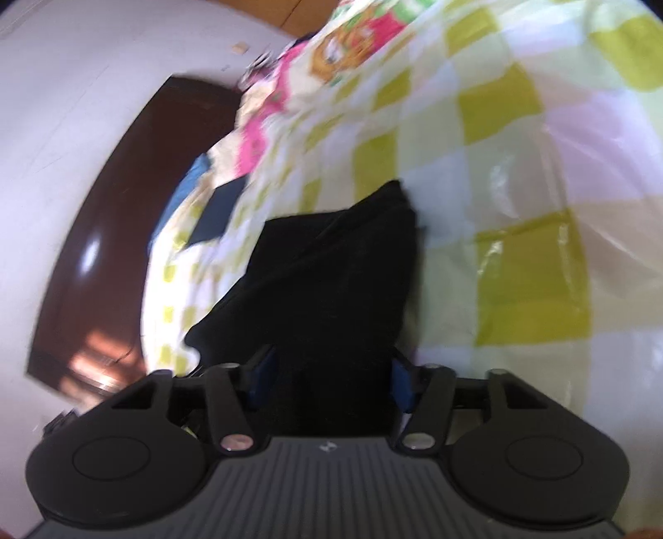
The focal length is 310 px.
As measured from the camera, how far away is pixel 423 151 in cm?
17.2

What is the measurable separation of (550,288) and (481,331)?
0.032m

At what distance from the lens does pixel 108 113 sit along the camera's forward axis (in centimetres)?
104.3

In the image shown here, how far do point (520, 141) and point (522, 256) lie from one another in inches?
2.30

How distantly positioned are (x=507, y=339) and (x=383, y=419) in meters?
0.061

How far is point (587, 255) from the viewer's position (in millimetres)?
80

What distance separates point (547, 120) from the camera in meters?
0.102

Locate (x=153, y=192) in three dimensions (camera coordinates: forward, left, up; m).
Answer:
(1.026, 0.673, 0.336)

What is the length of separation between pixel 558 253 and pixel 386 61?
31.9cm

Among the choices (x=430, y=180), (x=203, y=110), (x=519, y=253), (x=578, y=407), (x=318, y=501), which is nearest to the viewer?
(x=318, y=501)

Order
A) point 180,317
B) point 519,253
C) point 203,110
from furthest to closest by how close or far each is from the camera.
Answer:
point 203,110 → point 180,317 → point 519,253

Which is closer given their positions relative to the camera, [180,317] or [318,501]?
[318,501]

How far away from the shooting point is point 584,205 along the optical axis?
8.4 centimetres

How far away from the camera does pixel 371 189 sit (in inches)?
8.21

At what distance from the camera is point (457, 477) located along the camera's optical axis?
0.044 metres

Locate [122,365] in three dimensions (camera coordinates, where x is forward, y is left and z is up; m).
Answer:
(0.846, 0.691, -0.292)

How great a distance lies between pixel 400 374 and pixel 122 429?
8.7 cm

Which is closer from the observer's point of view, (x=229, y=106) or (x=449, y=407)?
(x=449, y=407)

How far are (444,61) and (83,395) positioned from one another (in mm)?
1222

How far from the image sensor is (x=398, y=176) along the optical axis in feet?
0.607

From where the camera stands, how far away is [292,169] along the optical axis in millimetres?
388

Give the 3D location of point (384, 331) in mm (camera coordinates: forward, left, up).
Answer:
(129, -24, -22)

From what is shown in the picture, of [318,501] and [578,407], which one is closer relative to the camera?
[318,501]
